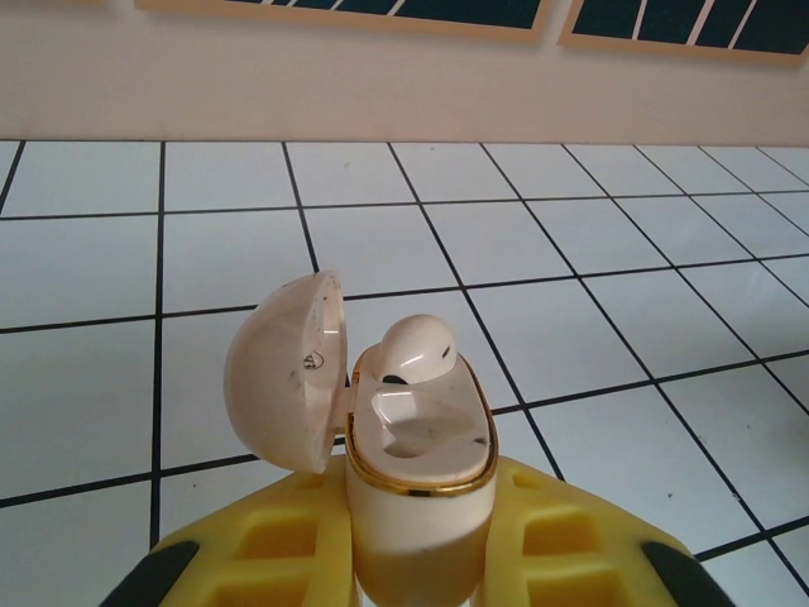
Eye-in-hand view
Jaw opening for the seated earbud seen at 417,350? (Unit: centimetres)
around 1.5 cm
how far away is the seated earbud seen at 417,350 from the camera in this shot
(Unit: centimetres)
around 8.8 cm
